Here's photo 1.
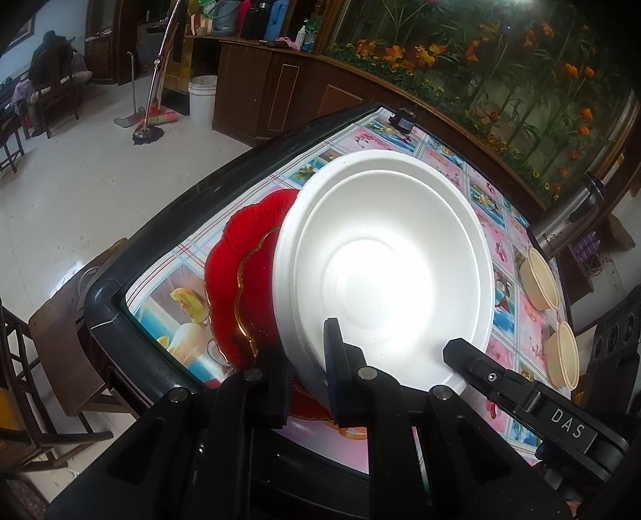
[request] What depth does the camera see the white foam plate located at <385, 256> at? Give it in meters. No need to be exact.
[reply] 0.17
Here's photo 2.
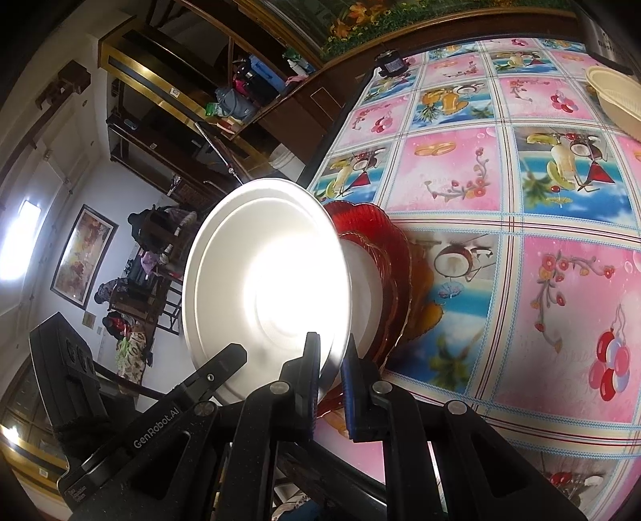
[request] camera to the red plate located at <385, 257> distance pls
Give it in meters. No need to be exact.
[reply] 0.18
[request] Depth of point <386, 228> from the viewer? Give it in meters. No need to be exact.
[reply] 0.19
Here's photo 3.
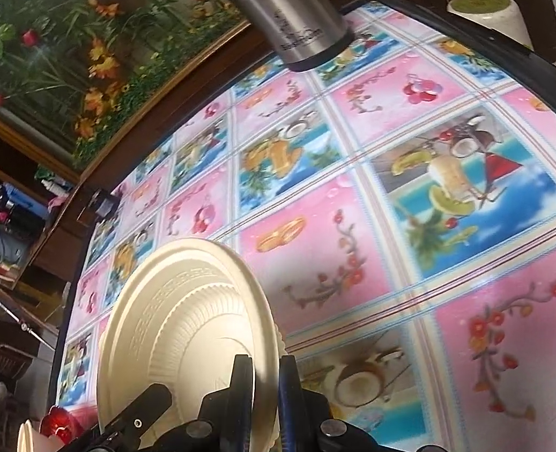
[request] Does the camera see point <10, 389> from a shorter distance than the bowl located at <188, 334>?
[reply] No
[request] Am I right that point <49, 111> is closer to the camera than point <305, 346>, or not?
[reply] No
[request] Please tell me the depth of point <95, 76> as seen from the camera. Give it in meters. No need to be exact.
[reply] 1.12
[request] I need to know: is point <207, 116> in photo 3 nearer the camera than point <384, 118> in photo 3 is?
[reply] No
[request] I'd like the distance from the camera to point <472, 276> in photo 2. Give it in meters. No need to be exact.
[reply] 0.17
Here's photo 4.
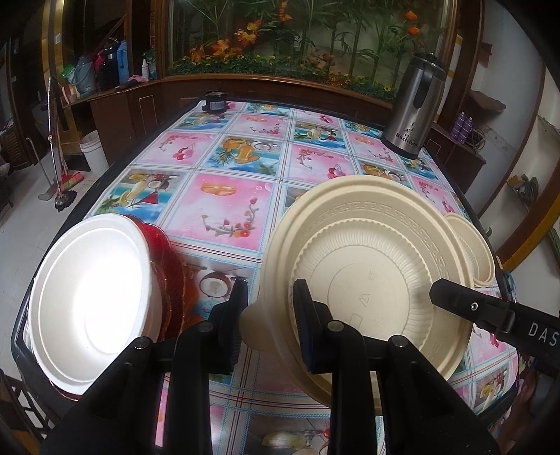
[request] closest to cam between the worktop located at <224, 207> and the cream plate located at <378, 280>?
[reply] cream plate
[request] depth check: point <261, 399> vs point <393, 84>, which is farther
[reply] point <393, 84>
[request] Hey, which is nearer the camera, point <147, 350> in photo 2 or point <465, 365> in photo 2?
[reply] point <465, 365> in photo 2
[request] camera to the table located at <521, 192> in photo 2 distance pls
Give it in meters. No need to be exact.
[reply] 0.16
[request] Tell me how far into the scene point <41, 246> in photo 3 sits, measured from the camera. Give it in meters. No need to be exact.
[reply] 1.45
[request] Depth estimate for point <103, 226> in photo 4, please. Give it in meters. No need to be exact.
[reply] 0.14
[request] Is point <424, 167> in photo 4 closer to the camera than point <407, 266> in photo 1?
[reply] No
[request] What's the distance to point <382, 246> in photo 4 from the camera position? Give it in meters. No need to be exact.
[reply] 0.15
